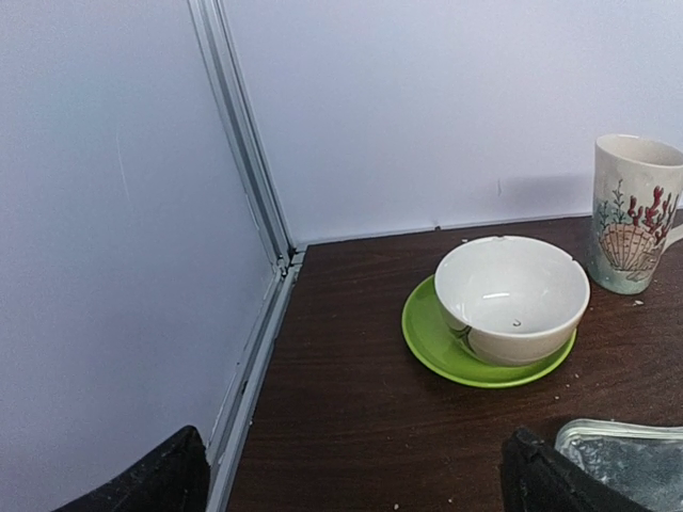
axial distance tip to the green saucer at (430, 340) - 0.172 m
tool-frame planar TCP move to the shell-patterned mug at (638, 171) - Right: 0.227 m and up: 0.067 m
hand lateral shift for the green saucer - Right: 0.063 m
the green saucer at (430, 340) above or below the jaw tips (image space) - Above
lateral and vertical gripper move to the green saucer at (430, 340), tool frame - Right: 0.063 m and down: 0.086 m
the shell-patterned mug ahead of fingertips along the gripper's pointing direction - 0.168 m
